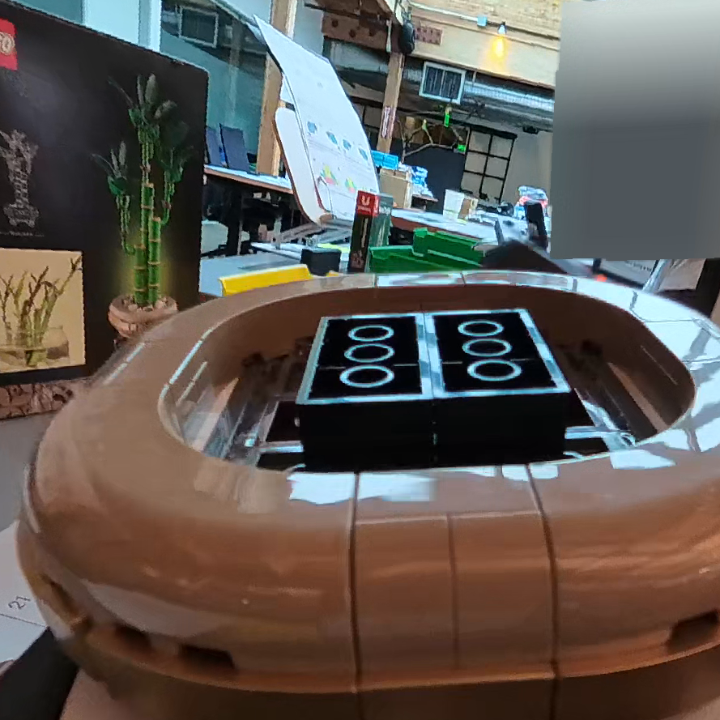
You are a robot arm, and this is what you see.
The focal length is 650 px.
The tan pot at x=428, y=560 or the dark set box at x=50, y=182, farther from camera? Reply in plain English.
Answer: Of the two, the tan pot at x=428, y=560 and the dark set box at x=50, y=182, the farther is the dark set box.
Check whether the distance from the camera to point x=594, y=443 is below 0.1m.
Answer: yes
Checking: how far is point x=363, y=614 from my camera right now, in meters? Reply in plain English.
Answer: The photo places point x=363, y=614 at a depth of 0.05m.
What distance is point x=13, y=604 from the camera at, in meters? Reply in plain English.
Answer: Along the camera's viewing axis, point x=13, y=604 is 0.31m out.
